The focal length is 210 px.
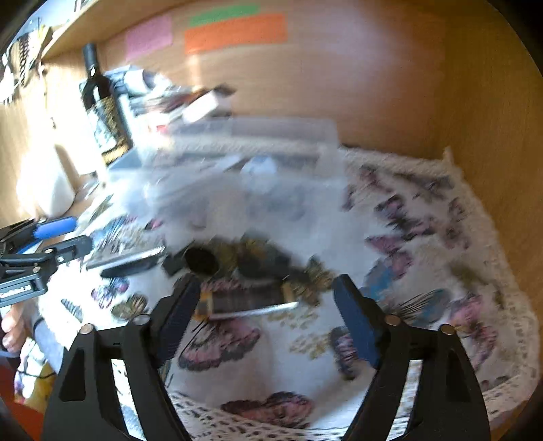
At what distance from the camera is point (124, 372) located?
102 millimetres

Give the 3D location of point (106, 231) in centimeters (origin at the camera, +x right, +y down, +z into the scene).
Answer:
(-20.9, 0.8, 21.5)

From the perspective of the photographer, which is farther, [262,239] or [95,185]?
[95,185]

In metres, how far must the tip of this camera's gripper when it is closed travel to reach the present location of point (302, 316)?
0.044

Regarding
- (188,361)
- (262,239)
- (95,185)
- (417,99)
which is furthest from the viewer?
(95,185)

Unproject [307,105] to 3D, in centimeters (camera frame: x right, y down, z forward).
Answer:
(7.7, -22.4, 34.3)

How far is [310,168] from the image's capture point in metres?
0.295

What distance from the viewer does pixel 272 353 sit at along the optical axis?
0.408 feet

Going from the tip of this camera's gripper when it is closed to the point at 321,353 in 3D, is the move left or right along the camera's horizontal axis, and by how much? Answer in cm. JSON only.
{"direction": "right", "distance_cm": 3.7}

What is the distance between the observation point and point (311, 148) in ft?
1.105

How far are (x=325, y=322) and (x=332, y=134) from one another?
0.191 meters

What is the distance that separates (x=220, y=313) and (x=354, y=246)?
0.442 ft

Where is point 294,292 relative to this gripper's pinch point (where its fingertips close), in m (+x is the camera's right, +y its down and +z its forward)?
(0.021, 0.016, 0.029)

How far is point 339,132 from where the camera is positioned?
36.3 cm

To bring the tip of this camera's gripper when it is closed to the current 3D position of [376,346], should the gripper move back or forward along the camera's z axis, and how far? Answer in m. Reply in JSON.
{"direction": "back", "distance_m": 0.069}

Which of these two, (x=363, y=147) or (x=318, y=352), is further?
(x=363, y=147)

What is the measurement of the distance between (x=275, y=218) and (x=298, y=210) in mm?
29

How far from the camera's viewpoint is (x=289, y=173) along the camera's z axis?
0.288 metres

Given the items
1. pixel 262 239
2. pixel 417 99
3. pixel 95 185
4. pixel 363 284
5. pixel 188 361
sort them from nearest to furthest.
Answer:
1. pixel 188 361
2. pixel 363 284
3. pixel 262 239
4. pixel 417 99
5. pixel 95 185

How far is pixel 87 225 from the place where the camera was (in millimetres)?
225

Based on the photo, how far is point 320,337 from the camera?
13.1cm

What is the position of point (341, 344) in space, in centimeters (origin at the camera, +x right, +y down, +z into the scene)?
(5.3, 8.5, 12.5)

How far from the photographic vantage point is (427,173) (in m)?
0.270

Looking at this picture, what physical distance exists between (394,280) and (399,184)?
170 millimetres

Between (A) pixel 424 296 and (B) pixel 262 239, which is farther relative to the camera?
(B) pixel 262 239

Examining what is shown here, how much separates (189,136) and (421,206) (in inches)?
14.80

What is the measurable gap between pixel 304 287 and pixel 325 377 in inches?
2.97
